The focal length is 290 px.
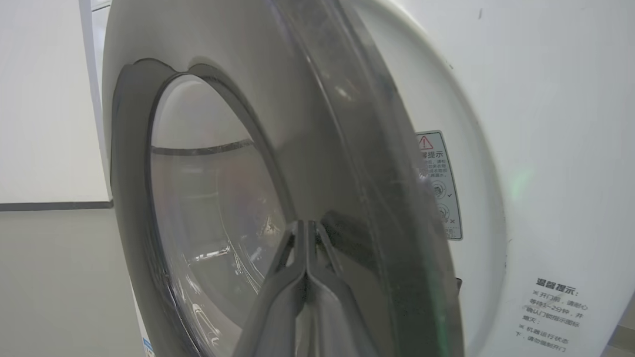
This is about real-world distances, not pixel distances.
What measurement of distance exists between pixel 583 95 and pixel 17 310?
46.12 inches

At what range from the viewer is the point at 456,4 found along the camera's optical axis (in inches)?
6.58

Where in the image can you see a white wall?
(9, 88)

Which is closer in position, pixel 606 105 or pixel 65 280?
pixel 606 105

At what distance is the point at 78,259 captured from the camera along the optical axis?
91.6 cm

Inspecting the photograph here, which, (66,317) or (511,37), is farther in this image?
(66,317)

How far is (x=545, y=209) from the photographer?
0.17m

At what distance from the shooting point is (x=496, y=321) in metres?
0.19

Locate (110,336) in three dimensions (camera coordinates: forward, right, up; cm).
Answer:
(67.4, -52.4, -40.2)

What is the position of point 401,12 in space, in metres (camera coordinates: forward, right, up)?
(0.182, 0.052, 0.103)

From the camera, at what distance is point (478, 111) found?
0.568 feet

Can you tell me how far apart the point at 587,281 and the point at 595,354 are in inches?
1.83

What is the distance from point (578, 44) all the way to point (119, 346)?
3.027 ft

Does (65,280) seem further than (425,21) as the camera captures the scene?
Yes

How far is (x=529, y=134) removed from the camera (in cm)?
16.3

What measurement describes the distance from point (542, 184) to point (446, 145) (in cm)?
5.6

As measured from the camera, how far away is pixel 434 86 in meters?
0.19

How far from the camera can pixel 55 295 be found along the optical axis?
76.3 centimetres
